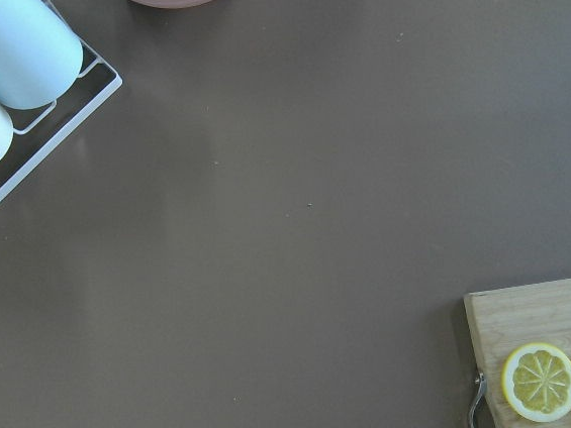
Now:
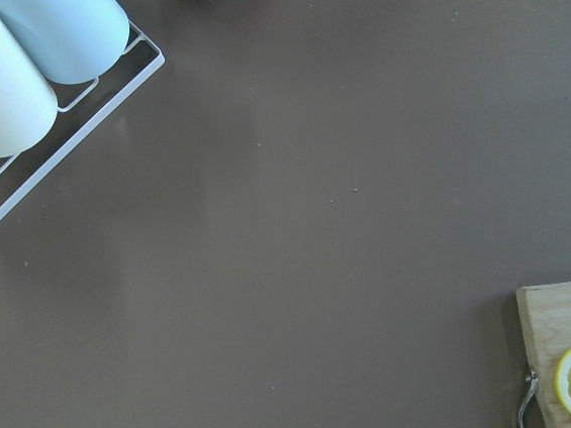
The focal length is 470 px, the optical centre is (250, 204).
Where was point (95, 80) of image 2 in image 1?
[53, 103]
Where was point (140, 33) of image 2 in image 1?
[97, 57]
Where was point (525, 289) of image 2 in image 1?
[471, 295]
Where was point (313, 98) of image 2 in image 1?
[268, 116]
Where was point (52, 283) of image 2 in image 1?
[12, 305]
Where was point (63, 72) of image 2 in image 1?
[17, 98]
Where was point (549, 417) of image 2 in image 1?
[497, 416]
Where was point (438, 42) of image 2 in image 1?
[384, 62]
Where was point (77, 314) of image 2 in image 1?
[38, 335]
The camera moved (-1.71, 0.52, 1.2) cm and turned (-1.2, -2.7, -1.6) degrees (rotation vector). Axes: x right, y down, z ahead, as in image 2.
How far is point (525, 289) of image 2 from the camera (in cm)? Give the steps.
In image 1: (471, 295)
Lens distortion: small
Without the rotation = (471, 295) rotated by (1.2, 2.7, 1.6) degrees = (495, 293)
Parallax in x = 495 - 525 = -30 px
Pixels from centre = 495 - 250 = 245 px
Depth = (focal length × move right - pixels from centre × move ahead) / parallax = (470 × (-1.71) - 245 × 1.2) / (-30) = (-803.7 - 294) / (-30) = -1097.7 / (-30) = 36.6 cm
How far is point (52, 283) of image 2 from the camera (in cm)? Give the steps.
In image 1: (12, 305)
Lens distortion: small
Without the rotation = (12, 305) rotated by (1.2, 2.7, 1.6) degrees = (38, 286)
Parallax in x = 38 - 52 = -14 px
Pixels from centre = 38 - 250 = -212 px
Depth = (focal length × move right - pixels from centre × move ahead) / parallax = (470 × (-1.71) - (-212) × 1.2) / (-14) = (-803.7 - (-254.4)) / (-14) = -549.3 / (-14) = 39.2 cm
